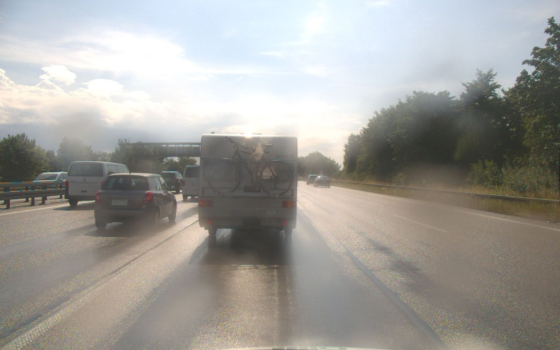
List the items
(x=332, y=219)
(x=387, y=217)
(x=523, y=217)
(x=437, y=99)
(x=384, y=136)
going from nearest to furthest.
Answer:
1. (x=332, y=219)
2. (x=387, y=217)
3. (x=523, y=217)
4. (x=437, y=99)
5. (x=384, y=136)

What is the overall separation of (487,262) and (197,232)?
7.01 m

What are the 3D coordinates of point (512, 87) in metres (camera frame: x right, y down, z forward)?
(10.93, -3.87, 22.65)

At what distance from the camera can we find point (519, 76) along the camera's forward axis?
2247cm

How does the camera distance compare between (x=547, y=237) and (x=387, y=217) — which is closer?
(x=547, y=237)

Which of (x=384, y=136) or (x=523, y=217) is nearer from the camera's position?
(x=523, y=217)

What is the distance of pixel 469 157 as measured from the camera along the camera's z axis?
34.7 m

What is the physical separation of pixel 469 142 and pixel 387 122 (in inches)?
595

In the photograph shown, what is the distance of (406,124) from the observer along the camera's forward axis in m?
42.7

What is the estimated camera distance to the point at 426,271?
7.63m

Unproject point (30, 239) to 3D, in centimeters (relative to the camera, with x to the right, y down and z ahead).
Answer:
(-589, 149, 1093)

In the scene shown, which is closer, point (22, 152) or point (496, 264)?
point (496, 264)

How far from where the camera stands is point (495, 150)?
37.4m

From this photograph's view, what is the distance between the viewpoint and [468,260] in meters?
8.71

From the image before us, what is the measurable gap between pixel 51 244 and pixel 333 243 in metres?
6.09

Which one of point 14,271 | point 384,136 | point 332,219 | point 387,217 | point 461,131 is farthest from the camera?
point 384,136

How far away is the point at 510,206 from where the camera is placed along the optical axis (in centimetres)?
2053

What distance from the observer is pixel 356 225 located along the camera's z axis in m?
14.5

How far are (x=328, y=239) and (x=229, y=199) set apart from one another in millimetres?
2752

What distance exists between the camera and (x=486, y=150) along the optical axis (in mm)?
34896

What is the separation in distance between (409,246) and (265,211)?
3.28 meters

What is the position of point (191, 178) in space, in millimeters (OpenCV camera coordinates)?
(-5269, 322, 26738)

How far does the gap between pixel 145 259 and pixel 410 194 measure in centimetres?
2942
